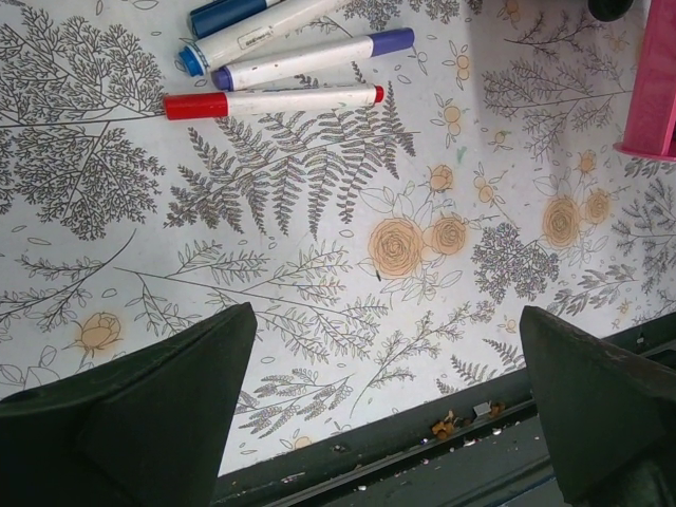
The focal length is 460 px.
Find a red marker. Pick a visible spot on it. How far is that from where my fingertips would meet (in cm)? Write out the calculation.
Where the fingertips would meet: pixel (385, 315), depth: about 14.9 cm
Red marker: pixel (217, 105), depth: about 23.7 cm
Ahead = object depth - fingertip depth = 23.7 - 14.9 = 8.8 cm
Right of the fingertips: about -8.9 cm
Down from the fingertips: about -9.9 cm
Distance = sqrt(ahead^2 + right^2 + down^2) = sqrt(8.8^2 + (-8.9)^2 + (-9.9)^2) = 16.0 cm
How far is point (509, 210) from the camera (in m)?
0.338
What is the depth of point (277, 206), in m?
0.265
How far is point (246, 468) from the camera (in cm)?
27.8
